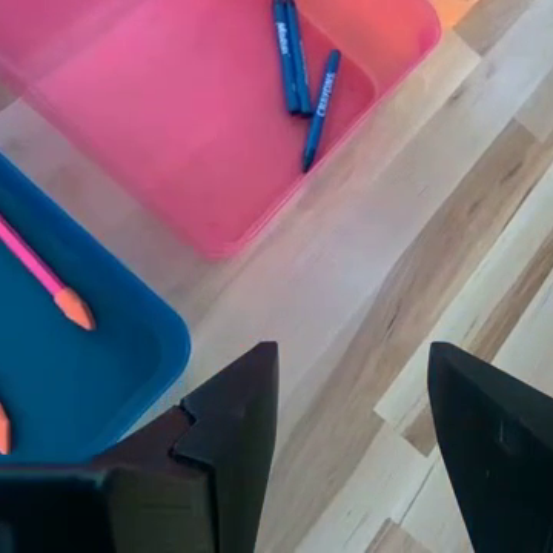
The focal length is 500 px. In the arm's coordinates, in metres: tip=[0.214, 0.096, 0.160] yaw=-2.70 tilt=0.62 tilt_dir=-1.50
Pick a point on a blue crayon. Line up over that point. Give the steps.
Blue crayon: at (315, 135)
Going straight down, the gripper lands at: (256, 384)
Gap right in the image ≈ 0.032 m
Gap up in the image ≈ 0.150 m
Image right, in the arm's axes = (cos(yaw), sin(yaw)) = (cos(-2.70), sin(-2.70)) = (-0.904, -0.427)
Image up, in the arm's axes = (-sin(yaw), cos(yaw)) = (0.427, -0.904)
Move = gap right × image right + gap up × image up = 0.032 × (-0.904, -0.427) + 0.150 × (0.427, -0.904) = (0.035, -0.149) m
Target = tip + move = (0.214, 0.096) + (0.035, -0.149) = (0.249, -0.053) m
Distance to move = √(0.035² + (-0.149)²) = 0.153 m
Lined up before moving (within 0.02 m)? 0.153 ≥ 0.02, so no
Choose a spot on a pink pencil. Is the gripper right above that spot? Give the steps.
Pink pencil: at (69, 300)
Going straight down, the gripper lands at: (256, 384)
Gap right in the image ≈ -0.098 m
Gap up in the image ≈ 0.042 m
Image right, in the arm's axes = (cos(yaw), sin(yaw)) = (cos(-2.70), sin(-2.70)) = (-0.904, -0.427)
Image up, in the arm's axes = (-sin(yaw), cos(yaw)) = (0.427, -0.904)
Move = gap right × image right + gap up × image up = -0.098 × (-0.904, -0.427) + 0.042 × (0.427, -0.904) = (0.107, 0.004) m
Target = tip + move = (0.214, 0.096) + (0.107, 0.004) = (0.321, 0.100) m
Distance to move = √(0.107² + 0.004²) = 0.107 m
Lined up (within 0.02 m)? 0.107 ≥ 0.02, so no
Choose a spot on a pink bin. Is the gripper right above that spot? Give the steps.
Pink bin: at (148, 74)
Going straight down, the gripper lands at: (256, 384)
Gap right in the image ≈ -0.069 m
Gap up in the image ≈ 0.180 m
Image right, in the arm's axes = (cos(yaw), sin(yaw)) = (cos(-2.70), sin(-2.70)) = (-0.904, -0.427)
Image up, in the arm's axes = (-sin(yaw), cos(yaw)) = (0.427, -0.904)
Move = gap right × image right + gap up × image up = -0.069 × (-0.904, -0.427) + 0.180 × (0.427, -0.904) = (0.139, -0.133) m
Target = tip + move = (0.214, 0.096) + (0.139, -0.133) = (0.353, -0.037) m
Distance to move = √(0.139² + (-0.133)²) = 0.192 m
Lined up (within 0.02 m)? 0.192 ≥ 0.02, so no
